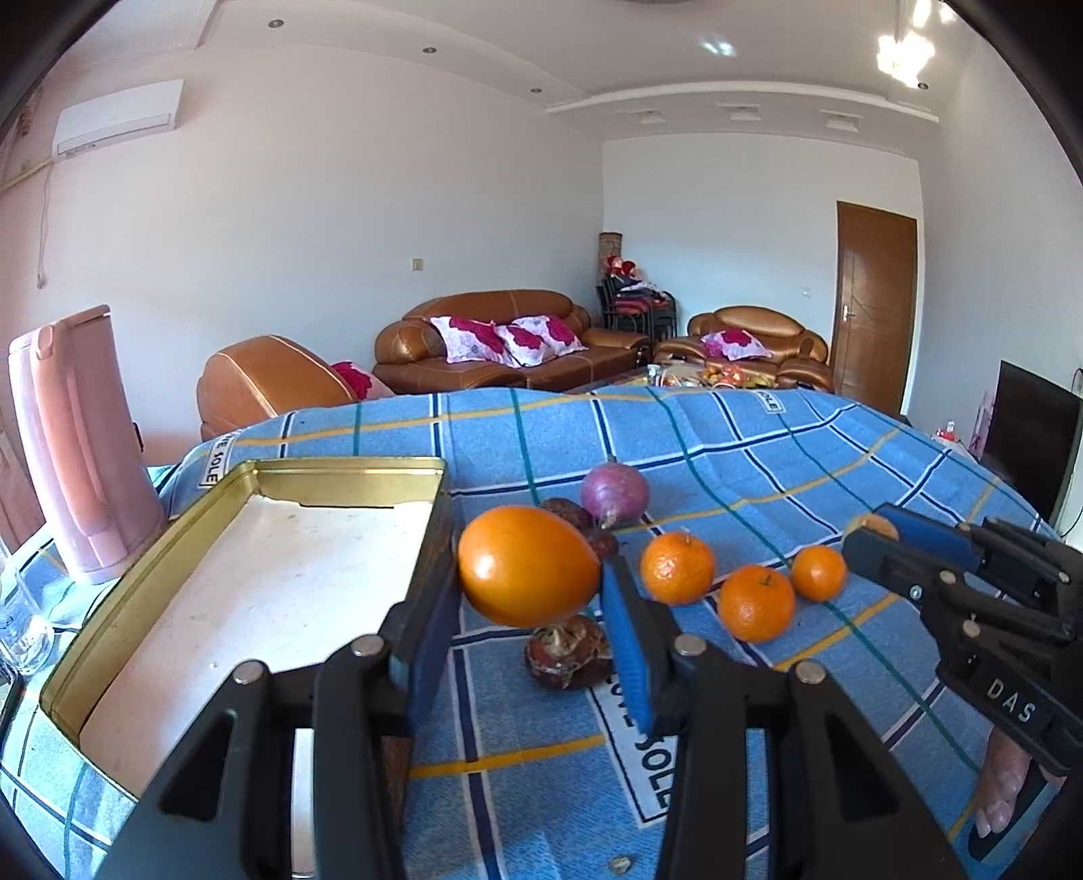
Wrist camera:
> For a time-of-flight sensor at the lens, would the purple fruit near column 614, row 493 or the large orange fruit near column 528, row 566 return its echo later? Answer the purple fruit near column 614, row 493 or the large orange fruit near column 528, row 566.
The purple fruit
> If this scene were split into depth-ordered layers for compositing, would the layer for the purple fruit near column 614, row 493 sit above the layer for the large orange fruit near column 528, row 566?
No
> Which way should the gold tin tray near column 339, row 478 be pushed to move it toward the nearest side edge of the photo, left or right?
Left
